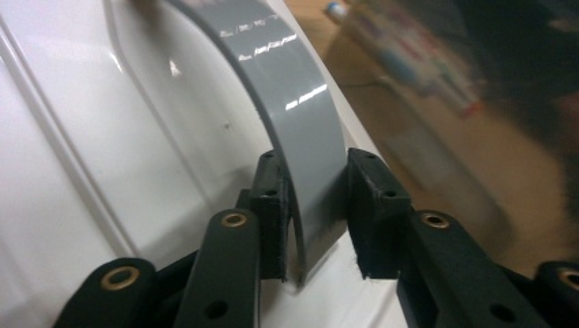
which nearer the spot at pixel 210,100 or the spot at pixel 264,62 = The spot at pixel 264,62
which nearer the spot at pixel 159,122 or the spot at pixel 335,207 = The spot at pixel 335,207
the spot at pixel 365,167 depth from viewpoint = 4 inches
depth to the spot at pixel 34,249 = 3 inches
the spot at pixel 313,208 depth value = 3 inches
